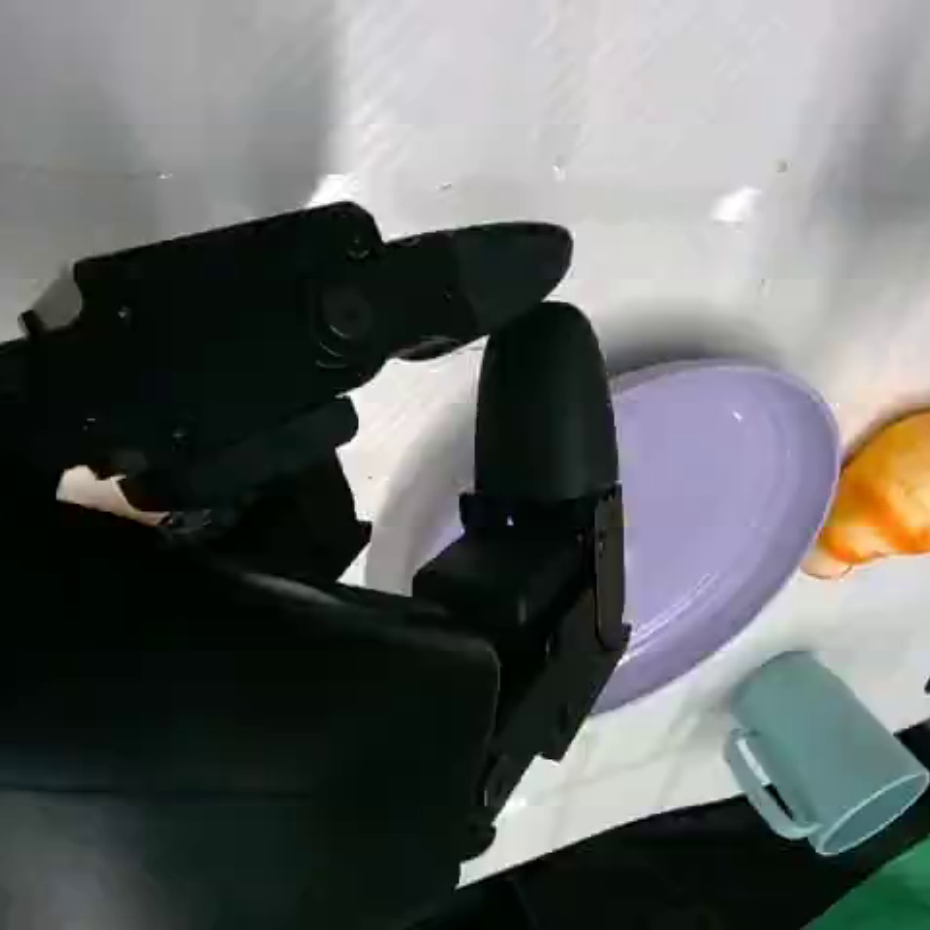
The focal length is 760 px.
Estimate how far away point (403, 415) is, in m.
0.243
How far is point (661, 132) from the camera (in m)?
0.221
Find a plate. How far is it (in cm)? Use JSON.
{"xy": [727, 485], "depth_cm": 32.7}
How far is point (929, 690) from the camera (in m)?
0.636
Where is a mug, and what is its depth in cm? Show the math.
Pixel: (826, 756)
Edge pixels: (756, 811), (865, 706)
Apparent size = √((865 − 756)² + (811 − 706)²) = 151 px
Real size ≈ 8.9 cm
Depth = focal length × real size / apparent size = 760 × 8.9 / 151 = 44.8 cm
